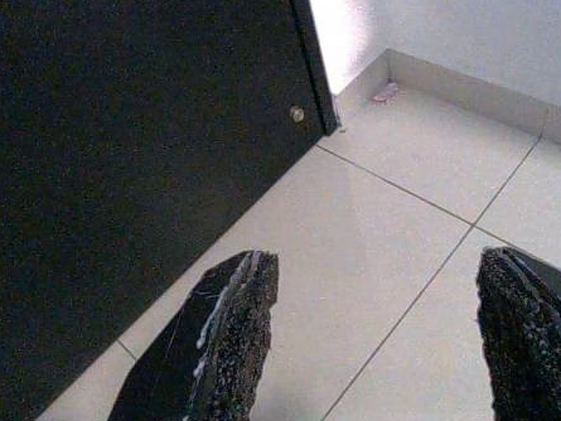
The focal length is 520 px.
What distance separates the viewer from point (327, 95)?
1.08 meters

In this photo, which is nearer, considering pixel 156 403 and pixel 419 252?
pixel 156 403

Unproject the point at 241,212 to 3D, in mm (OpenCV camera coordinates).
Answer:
(-80, 1, 1077)

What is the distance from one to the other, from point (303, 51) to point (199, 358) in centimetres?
96.4

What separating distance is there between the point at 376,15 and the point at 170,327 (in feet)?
3.66

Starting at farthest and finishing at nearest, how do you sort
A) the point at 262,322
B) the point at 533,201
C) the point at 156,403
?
the point at 533,201, the point at 262,322, the point at 156,403

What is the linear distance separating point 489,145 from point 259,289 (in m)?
1.05

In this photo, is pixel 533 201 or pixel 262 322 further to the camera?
pixel 533 201

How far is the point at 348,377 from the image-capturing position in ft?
2.76

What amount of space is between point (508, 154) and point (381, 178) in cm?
26.4

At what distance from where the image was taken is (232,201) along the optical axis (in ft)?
3.41

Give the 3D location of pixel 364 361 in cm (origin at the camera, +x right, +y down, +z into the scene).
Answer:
(14.2, 25.1, 85.1)

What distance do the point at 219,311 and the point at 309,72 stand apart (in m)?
0.98

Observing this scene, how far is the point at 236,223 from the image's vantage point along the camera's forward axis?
3.556 ft

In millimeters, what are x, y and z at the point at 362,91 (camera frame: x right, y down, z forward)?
(190, -278, 1166)

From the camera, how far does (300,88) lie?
1025 mm

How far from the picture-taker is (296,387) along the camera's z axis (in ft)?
2.81

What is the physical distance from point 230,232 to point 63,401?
432 millimetres

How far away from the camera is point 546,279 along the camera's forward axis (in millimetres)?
85

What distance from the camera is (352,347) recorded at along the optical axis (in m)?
0.87

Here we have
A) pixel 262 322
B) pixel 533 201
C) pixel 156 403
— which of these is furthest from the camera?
pixel 533 201

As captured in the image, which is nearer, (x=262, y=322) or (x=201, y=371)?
(x=201, y=371)

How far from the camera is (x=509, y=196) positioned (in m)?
0.95
